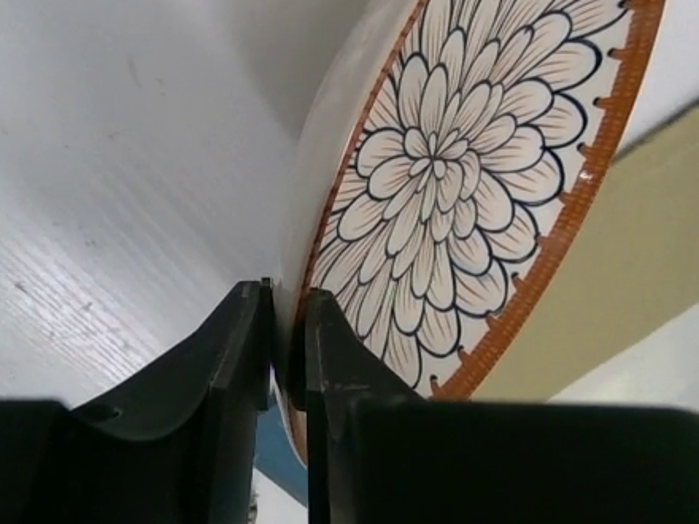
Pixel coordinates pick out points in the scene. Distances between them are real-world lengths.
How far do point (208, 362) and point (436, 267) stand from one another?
0.503 feet

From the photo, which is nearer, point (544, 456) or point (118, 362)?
point (544, 456)

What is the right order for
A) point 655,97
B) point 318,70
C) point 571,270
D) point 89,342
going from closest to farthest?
1. point 318,70
2. point 89,342
3. point 655,97
4. point 571,270

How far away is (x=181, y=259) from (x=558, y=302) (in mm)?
214

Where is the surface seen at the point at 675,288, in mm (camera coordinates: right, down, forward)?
(199, 16, 395)

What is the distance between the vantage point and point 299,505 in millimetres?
366

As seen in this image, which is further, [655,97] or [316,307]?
[655,97]

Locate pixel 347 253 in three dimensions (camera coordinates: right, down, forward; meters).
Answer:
(-0.001, -0.003, 0.200)

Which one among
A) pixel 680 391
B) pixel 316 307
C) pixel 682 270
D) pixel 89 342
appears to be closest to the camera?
pixel 316 307

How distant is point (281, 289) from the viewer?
13.4cm

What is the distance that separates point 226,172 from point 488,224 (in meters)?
0.103

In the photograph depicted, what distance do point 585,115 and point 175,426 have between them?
223 millimetres

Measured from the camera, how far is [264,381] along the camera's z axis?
0.493ft

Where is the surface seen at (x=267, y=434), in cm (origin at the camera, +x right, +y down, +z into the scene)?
(-4.2, 8.6, 31.6)

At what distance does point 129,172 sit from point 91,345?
0.079m

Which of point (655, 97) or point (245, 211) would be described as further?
point (655, 97)

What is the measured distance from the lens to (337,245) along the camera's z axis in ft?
0.640

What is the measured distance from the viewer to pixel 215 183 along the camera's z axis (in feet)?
0.754

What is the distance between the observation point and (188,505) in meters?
0.067

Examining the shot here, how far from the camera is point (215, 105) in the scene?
0.704 ft

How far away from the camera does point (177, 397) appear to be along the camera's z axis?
0.082 metres

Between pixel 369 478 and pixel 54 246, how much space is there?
21.6 centimetres

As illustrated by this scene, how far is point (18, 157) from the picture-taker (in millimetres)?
198
